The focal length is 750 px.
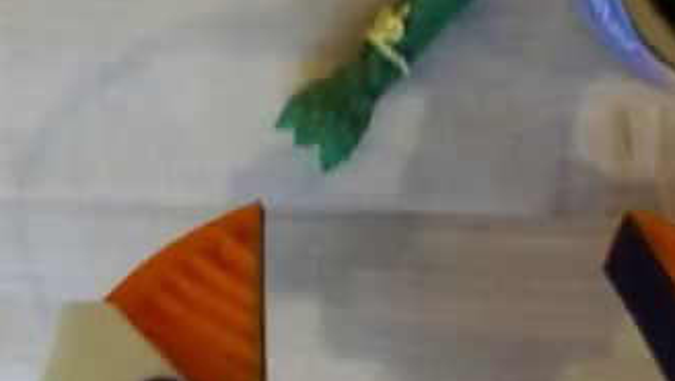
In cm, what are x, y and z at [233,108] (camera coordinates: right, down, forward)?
(-4.9, -3.8, 35.0)

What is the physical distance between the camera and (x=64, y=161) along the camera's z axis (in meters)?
0.35

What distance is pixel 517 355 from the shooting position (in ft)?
1.11

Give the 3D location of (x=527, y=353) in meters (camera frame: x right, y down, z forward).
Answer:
(0.083, 0.072, 0.339)

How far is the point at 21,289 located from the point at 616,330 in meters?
0.28

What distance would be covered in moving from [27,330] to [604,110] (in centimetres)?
28.6

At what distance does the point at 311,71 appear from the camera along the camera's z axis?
348 millimetres

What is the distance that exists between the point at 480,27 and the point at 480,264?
10.4 centimetres

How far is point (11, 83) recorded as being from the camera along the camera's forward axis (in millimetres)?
357

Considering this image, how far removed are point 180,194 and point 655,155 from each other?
0.21 meters

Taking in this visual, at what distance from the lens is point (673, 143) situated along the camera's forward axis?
0.34 metres

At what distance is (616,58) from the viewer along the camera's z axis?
1.119 feet

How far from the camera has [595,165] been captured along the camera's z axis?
33.9cm

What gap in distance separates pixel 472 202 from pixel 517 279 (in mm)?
39

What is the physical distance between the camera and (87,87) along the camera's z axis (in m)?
0.35

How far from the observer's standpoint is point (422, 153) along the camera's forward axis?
34.5 centimetres

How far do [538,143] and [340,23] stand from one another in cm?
10.2

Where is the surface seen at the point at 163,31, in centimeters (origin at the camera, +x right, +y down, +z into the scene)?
(-8.2, -7.5, 35.2)
